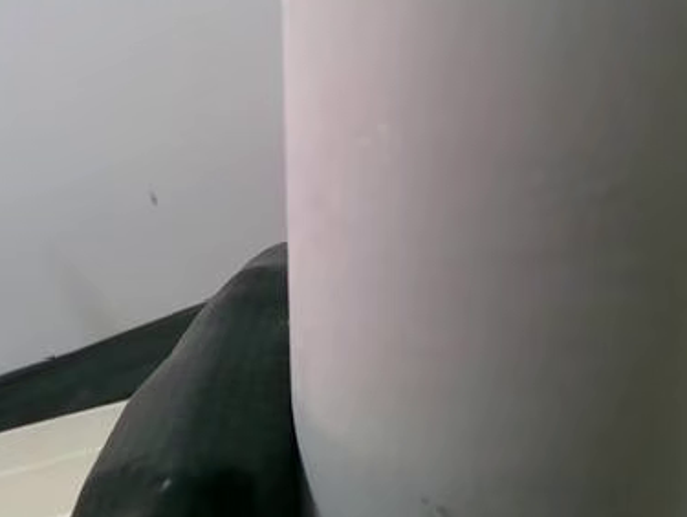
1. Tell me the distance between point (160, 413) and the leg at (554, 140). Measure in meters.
Looks like 0.038 meters.
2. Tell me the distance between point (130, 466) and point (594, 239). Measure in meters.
Looks like 0.039 meters.
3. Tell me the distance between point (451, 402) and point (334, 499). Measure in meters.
Looks like 0.015 meters.
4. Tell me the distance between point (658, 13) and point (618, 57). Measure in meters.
Looks like 0.004 meters.
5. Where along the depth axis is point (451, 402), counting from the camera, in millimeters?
I'd say 53 millimeters.
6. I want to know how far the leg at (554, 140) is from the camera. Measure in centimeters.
The camera is 4.8 centimeters from the leg at (554, 140).
